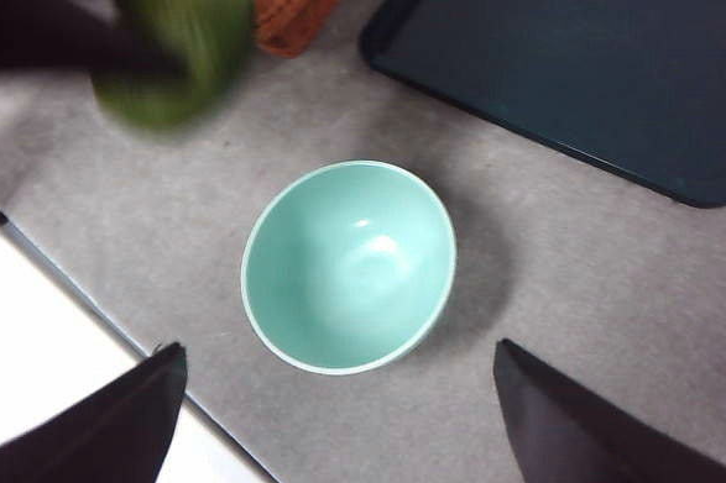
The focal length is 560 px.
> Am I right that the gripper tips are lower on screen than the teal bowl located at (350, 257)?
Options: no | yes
yes
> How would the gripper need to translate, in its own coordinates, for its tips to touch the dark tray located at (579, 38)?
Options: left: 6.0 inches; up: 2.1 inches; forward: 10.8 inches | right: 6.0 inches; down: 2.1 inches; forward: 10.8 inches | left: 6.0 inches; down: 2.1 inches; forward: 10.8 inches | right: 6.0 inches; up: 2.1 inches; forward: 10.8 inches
right: 6.0 inches; up: 2.1 inches; forward: 10.8 inches
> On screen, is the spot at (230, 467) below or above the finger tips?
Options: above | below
below
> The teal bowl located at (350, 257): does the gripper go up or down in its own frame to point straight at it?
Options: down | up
down
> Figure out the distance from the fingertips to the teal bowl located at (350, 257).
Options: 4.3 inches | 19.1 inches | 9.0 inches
9.0 inches
